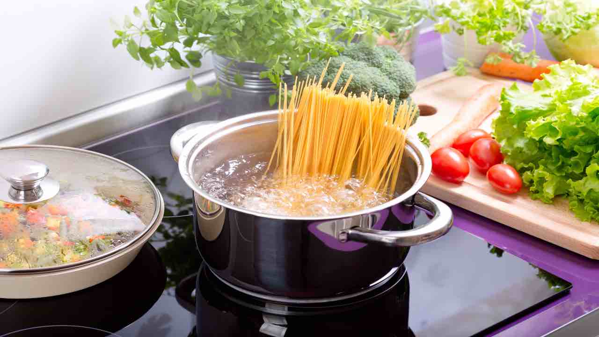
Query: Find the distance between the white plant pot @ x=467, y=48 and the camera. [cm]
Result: 150.1 cm
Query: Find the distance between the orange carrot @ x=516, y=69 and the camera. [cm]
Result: 147.1 cm
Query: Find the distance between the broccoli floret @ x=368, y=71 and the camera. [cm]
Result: 123.2 cm
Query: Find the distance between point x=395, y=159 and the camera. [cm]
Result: 102.5 cm
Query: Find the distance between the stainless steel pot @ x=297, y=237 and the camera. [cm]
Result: 91.9 cm
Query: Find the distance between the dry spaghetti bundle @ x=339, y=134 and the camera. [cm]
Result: 105.6 cm
